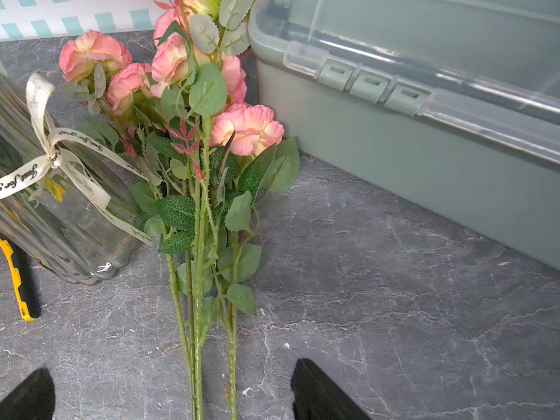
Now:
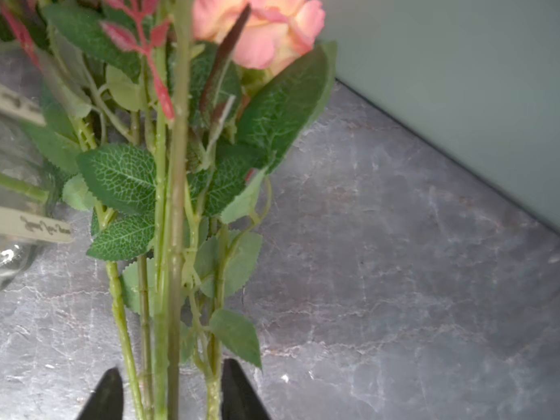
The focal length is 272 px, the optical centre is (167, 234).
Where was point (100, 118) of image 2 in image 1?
[166, 185]
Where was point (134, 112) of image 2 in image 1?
[184, 180]
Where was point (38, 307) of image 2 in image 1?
[126, 294]
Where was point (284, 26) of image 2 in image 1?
[257, 135]
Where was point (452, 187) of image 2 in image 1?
[405, 215]
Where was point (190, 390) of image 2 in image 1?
[220, 350]
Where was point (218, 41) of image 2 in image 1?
[223, 145]
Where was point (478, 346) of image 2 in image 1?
[444, 328]
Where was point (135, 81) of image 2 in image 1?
[185, 165]
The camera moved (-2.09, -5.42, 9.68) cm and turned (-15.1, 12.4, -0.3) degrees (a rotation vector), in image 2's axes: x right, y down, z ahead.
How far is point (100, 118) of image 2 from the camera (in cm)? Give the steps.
In image 1: (166, 185)
Lens distortion: small, but non-square pixels can throw off triangulation
Depth by eye ≈ 13.7 cm
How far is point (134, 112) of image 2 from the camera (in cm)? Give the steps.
In image 1: (184, 180)
Lens distortion: small, but non-square pixels can throw off triangulation
Depth by eye ≈ 11.9 cm
